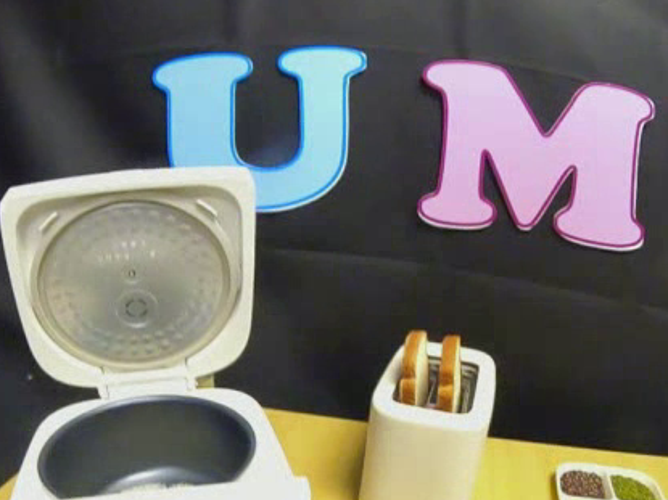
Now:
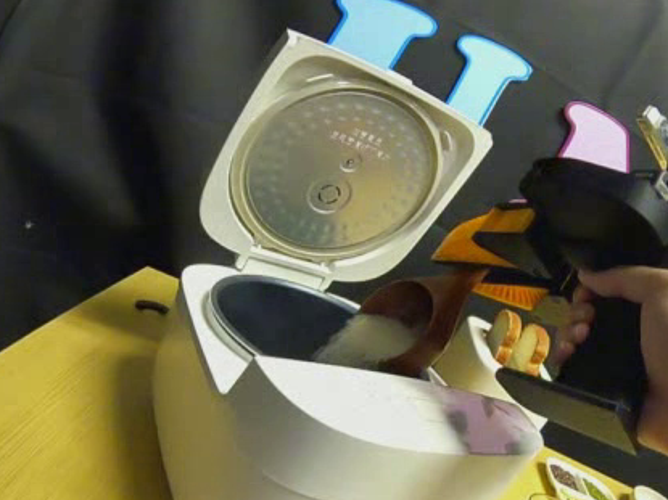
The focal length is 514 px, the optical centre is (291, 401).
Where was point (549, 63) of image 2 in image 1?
[380, 38]
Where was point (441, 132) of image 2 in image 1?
[199, 205]
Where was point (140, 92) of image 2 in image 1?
hidden
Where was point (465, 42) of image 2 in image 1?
[286, 61]
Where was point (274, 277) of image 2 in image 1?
[132, 397]
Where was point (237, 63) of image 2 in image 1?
hidden
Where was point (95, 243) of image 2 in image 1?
hidden
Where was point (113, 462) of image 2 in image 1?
out of view
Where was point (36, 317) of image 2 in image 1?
hidden
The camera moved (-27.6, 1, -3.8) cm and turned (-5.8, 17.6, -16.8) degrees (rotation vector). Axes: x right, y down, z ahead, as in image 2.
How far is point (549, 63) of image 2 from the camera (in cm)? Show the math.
In image 1: (380, 38)
Lens distortion: too large to triangulate
Estimated depth ~ 56.4 cm
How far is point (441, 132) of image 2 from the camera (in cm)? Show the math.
In image 1: (199, 205)
Lens distortion: too large to triangulate
Estimated depth ~ 40.3 cm
